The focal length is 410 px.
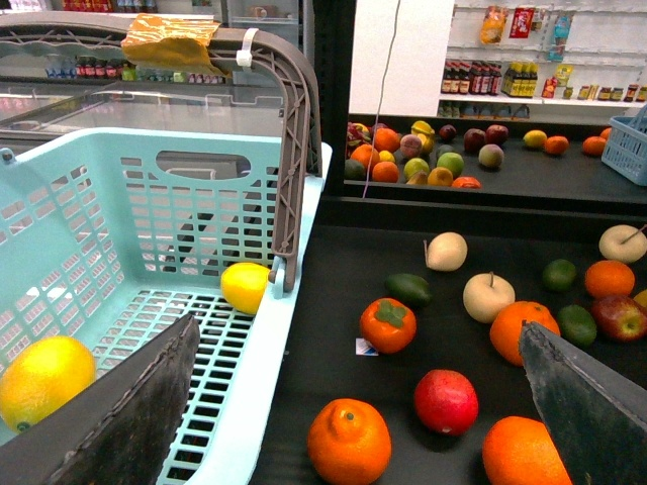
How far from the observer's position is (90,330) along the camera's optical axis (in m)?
0.42

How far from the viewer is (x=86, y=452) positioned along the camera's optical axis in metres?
0.06

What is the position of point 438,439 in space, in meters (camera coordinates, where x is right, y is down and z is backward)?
(0.146, 0.243, -0.505)

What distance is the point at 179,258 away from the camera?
494 mm

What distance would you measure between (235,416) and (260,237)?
1.071 ft

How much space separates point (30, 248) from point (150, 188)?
0.458 feet

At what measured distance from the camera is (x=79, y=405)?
6.8cm

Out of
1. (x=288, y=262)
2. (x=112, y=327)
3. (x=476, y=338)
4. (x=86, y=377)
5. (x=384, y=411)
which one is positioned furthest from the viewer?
(x=476, y=338)

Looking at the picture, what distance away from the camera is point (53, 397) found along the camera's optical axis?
305mm

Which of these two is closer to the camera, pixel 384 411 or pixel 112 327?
pixel 112 327

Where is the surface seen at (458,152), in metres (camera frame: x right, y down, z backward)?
(0.510, -0.354, -1.512)

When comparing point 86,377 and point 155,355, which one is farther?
point 86,377

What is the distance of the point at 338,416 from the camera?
17.34 inches

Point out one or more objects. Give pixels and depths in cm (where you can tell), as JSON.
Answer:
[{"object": "pale blue basket", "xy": [102, 223], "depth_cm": 45.0}, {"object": "clear lemon", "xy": [245, 286]}]

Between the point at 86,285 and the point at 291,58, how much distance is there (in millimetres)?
341

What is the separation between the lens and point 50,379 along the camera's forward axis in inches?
12.12

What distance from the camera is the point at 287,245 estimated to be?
208 mm

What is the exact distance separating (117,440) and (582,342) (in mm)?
739
